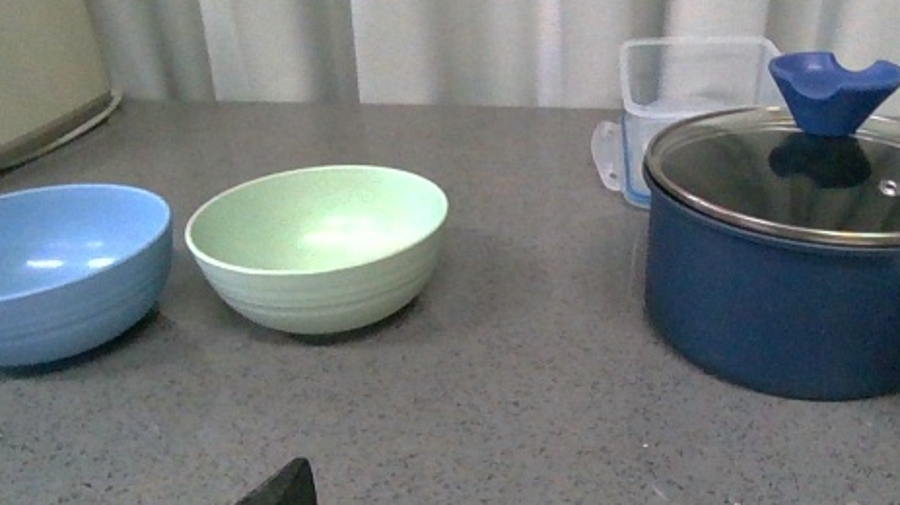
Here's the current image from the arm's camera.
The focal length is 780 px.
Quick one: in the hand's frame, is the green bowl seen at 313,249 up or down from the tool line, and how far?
Down by 0.133m.

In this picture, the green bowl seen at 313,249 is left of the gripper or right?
Left.

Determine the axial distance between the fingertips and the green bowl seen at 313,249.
About 0.342m.

